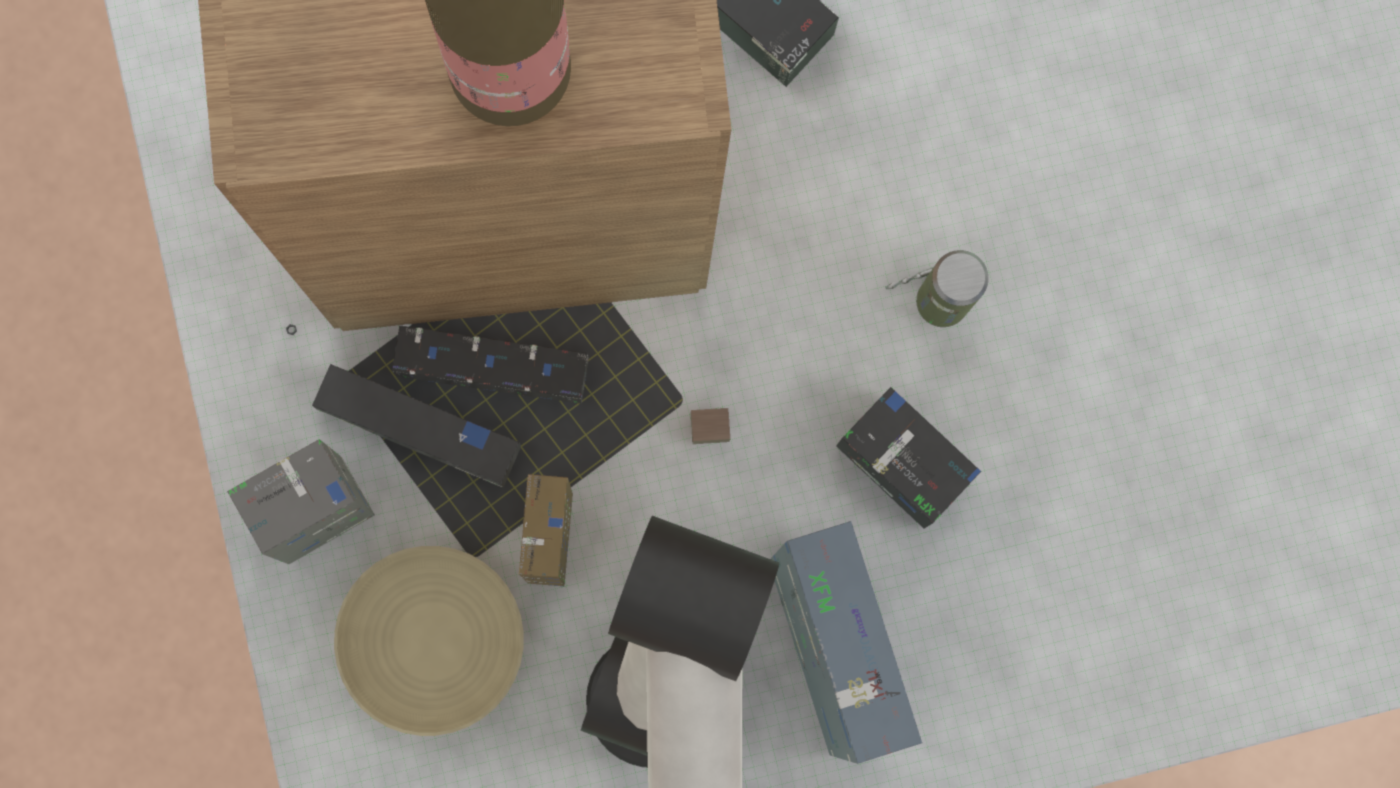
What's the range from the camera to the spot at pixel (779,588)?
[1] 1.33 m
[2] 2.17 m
2
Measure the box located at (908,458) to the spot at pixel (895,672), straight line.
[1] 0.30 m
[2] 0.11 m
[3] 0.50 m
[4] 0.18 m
1
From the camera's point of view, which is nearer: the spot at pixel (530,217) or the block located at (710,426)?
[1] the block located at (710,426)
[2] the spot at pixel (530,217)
2
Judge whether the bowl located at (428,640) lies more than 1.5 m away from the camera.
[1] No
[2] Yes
2
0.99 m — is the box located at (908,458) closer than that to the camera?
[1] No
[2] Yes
1
